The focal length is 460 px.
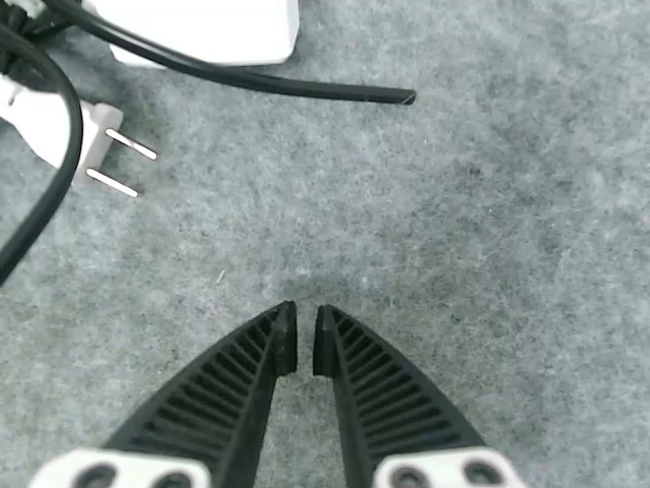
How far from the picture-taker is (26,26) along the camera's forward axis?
13.0 centimetres

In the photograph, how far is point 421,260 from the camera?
0.144m

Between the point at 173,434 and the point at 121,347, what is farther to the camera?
the point at 121,347

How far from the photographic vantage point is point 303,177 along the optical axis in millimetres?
143

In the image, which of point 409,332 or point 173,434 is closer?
point 173,434

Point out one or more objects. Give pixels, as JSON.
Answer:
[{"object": "stiff cords", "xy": [255, 80]}]

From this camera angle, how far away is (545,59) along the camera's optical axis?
0.501ft

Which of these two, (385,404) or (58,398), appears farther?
(58,398)

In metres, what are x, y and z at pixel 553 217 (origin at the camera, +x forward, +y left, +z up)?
(0.148, -0.070, 0.009)

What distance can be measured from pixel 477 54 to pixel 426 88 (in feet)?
0.070

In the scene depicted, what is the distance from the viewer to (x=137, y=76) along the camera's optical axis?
0.142m

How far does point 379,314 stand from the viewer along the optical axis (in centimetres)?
14.1

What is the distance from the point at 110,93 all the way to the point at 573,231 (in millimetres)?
152

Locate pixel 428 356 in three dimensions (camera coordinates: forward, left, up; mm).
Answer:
(142, -29, -35)

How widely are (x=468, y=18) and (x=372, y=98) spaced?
0.043m

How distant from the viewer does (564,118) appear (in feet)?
0.497

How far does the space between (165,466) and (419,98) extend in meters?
0.124

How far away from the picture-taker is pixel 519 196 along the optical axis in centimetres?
14.8
